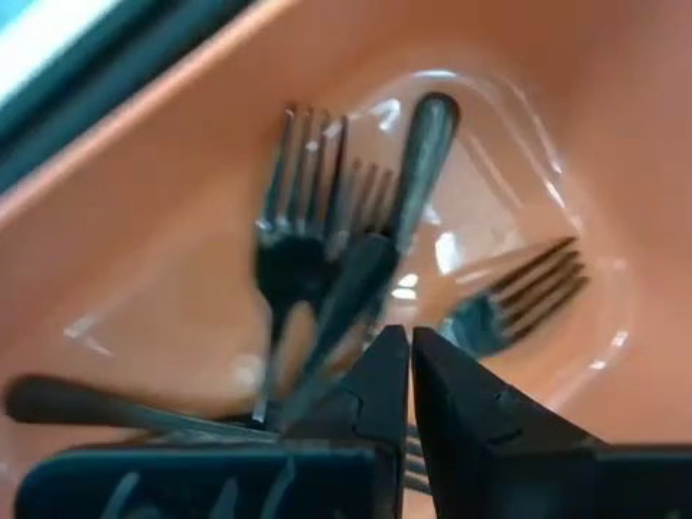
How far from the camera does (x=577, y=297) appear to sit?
184mm

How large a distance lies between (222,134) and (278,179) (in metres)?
0.03

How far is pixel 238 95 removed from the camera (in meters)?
0.12

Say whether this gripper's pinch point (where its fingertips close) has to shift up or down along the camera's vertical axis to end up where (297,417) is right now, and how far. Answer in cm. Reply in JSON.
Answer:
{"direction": "down", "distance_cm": 3.9}

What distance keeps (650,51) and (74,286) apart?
0.608 feet

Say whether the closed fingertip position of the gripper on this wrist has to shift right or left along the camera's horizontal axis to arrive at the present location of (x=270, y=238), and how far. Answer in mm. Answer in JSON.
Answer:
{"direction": "left", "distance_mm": 42}

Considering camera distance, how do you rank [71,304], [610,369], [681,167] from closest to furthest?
[681,167] → [71,304] → [610,369]

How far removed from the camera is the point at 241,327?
17.4 cm

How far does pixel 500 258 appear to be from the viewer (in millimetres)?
179

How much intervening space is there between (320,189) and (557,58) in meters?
0.09

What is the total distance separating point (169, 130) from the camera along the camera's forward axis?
10.7 cm

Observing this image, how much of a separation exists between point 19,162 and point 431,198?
0.14 meters

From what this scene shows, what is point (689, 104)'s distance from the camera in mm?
119

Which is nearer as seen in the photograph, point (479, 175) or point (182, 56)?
point (182, 56)

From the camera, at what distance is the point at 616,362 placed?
187 mm

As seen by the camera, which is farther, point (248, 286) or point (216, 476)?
point (248, 286)

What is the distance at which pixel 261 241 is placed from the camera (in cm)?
16.6

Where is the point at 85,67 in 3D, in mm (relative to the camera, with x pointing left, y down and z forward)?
(79, -59, 145)

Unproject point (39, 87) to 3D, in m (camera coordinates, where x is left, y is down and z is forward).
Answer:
(0.093, -0.052, 0.145)

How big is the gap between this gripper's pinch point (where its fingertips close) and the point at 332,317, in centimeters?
6.6

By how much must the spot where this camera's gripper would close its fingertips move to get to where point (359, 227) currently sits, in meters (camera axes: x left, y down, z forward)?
(0.010, -0.032, 0.059)

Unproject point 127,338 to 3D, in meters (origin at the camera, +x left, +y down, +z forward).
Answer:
(0.078, 0.028, 0.171)

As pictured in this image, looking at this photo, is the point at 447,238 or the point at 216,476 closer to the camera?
the point at 216,476

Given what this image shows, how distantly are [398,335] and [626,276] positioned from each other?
13.0 cm

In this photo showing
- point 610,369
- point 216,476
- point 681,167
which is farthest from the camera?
point 610,369

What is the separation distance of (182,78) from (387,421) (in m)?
0.07

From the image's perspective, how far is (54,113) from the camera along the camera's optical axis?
148 mm
